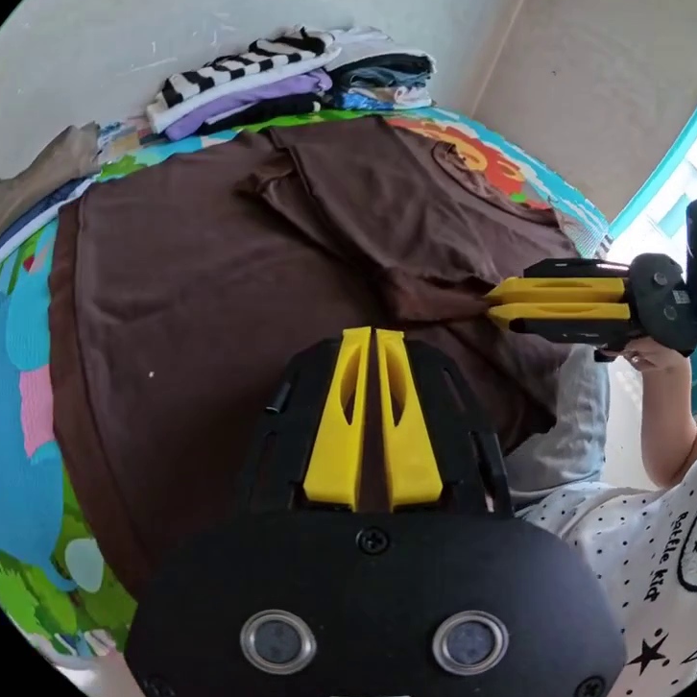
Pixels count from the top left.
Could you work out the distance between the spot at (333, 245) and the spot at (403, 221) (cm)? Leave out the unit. 12.1
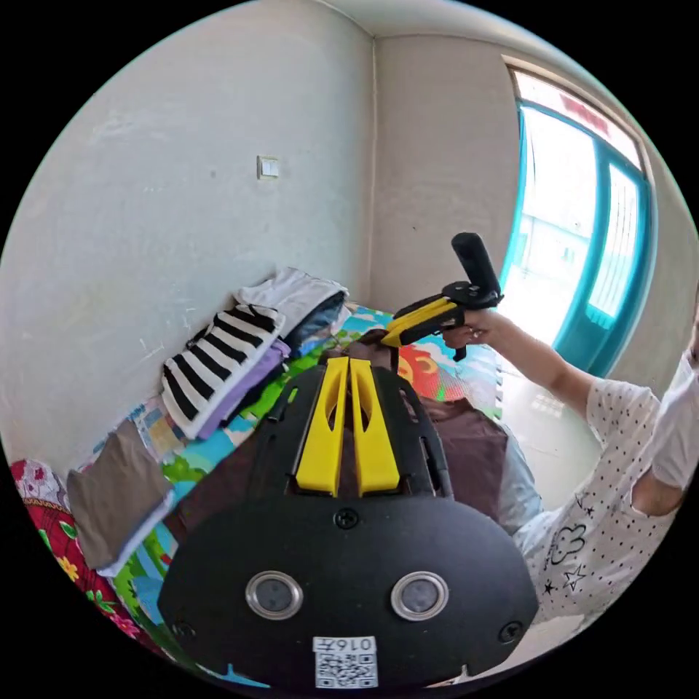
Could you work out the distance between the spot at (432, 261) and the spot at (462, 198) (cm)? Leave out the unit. 71.4
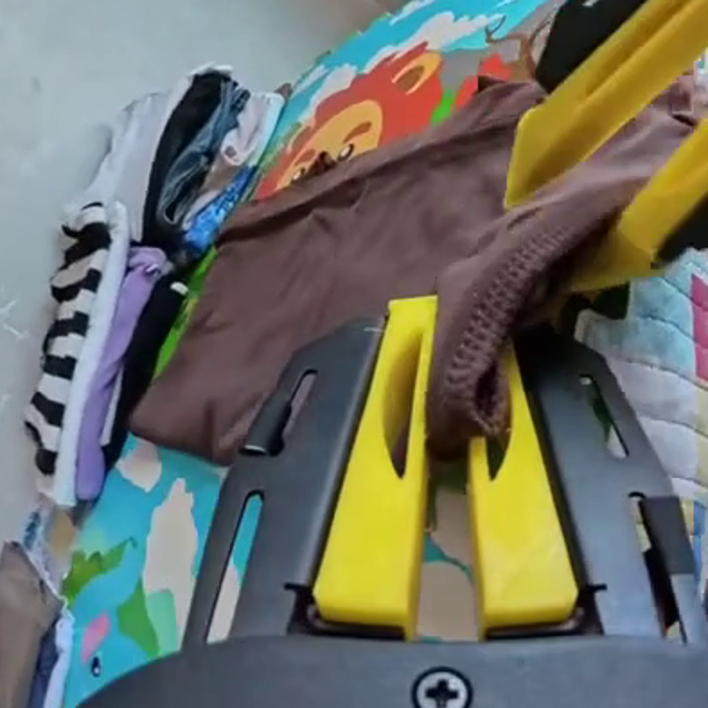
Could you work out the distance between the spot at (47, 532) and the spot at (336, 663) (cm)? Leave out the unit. 129.7
